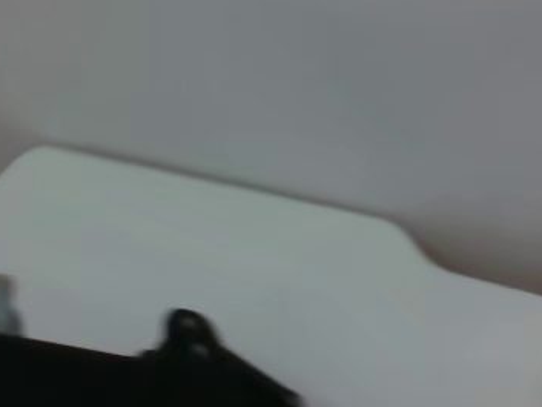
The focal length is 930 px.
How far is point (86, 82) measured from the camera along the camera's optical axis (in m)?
0.598

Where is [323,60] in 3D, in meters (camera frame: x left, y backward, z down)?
(-0.025, -0.450, -0.070)

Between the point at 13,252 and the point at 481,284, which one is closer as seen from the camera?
the point at 481,284

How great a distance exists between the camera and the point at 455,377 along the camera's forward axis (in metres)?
0.452

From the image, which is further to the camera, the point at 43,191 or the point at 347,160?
the point at 43,191

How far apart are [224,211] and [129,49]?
131 mm

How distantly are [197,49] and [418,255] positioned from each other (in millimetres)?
165

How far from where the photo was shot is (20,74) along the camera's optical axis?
0.639m

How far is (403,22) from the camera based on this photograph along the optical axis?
39.8 cm

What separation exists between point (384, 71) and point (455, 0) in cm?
6.6

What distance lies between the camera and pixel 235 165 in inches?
23.23

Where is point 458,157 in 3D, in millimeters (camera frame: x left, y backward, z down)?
(-91, -457, -23)

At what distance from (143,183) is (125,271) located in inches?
3.36

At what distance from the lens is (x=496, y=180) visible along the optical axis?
0.456 meters

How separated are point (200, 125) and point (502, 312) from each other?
0.214 meters

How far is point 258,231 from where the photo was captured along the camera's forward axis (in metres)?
0.583

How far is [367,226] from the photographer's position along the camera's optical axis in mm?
544

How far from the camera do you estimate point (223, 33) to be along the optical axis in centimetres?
47.5

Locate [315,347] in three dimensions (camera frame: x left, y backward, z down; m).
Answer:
(-0.024, -0.501, 0.077)

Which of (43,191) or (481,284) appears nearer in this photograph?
(481,284)

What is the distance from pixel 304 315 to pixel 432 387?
0.091m
